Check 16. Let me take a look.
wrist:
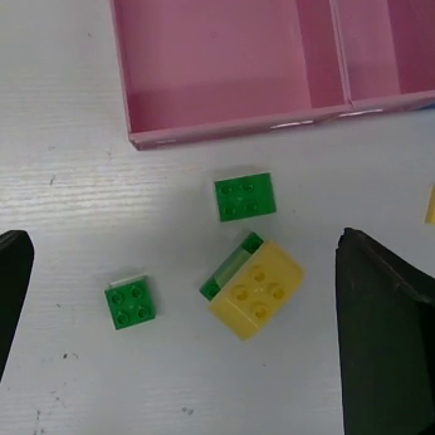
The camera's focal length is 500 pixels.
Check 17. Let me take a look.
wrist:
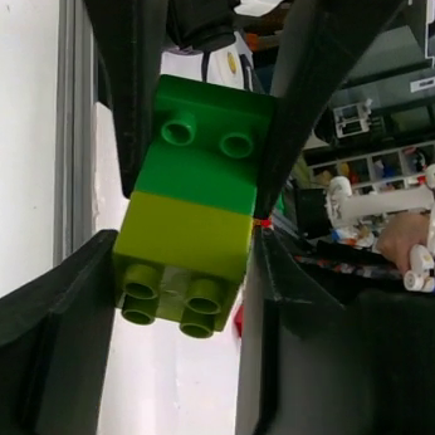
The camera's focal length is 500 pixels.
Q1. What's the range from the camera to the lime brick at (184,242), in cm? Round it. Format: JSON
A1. {"result_cm": 12}

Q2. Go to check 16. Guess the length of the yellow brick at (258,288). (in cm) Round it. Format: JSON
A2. {"result_cm": 6}

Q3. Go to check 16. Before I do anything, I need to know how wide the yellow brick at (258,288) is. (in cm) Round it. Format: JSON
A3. {"result_cm": 3}

